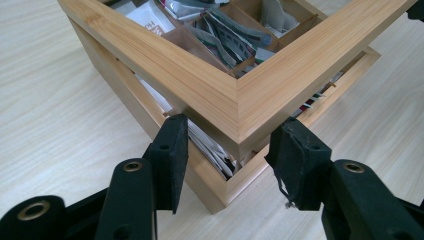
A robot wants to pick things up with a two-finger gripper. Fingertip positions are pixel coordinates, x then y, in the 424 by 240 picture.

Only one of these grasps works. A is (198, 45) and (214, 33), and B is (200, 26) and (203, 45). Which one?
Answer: A

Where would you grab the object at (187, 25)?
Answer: [[202, 49], [221, 36]]

